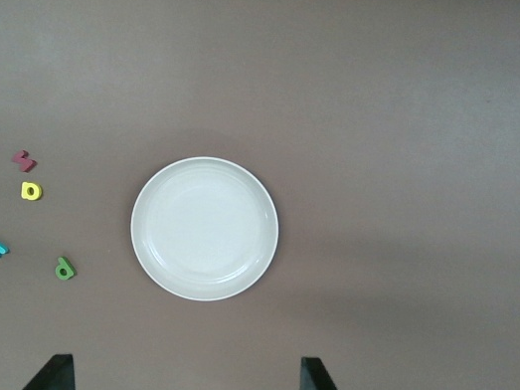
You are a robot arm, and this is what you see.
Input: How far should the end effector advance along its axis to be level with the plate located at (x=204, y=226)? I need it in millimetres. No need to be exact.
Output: 377 mm
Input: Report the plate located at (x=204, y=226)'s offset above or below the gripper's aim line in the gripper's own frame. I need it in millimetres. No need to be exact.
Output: up by 15 mm
